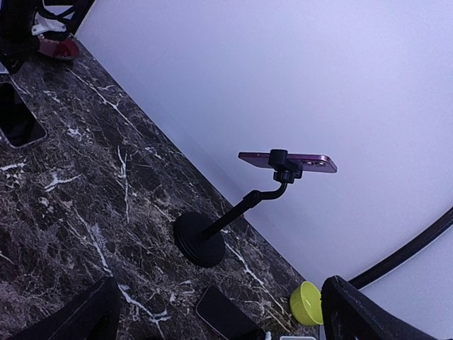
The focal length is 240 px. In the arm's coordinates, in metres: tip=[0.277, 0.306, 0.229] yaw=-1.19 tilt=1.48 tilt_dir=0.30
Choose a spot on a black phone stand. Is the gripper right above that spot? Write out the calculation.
Black phone stand: at (199, 239)
Spot straight below the gripper: below the image
Offset right in the image ~ 0.125 m
Offset up in the image ~ 0.237 m
Image right, in the arm's axes = (cos(yaw), sin(yaw)) = (cos(-1.19), sin(-1.19)) = (0.372, -0.928)
Image up, in the arm's axes = (-sin(yaw), cos(yaw)) = (0.928, 0.372)
Move = offset right * image right + offset up * image up = 0.125 * (0.372, -0.928) + 0.237 * (0.928, 0.372) = (0.266, -0.028) m
Target = tip + move = (0.277, 0.306) + (0.266, -0.028) = (0.543, 0.278) m
Length of the move = sqrt(0.266**2 + (-0.028)**2) = 0.267 m
Lined up (within 0.02 m)? 0.267 >= 0.02, so no
